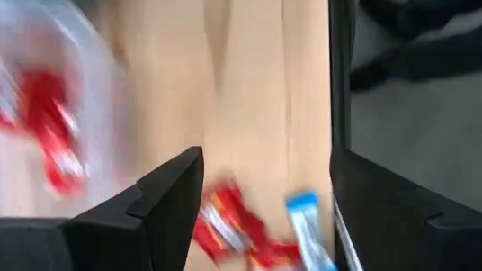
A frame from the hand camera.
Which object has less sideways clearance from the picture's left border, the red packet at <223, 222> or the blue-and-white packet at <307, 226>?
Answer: the red packet
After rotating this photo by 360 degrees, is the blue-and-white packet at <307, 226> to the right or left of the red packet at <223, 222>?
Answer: right
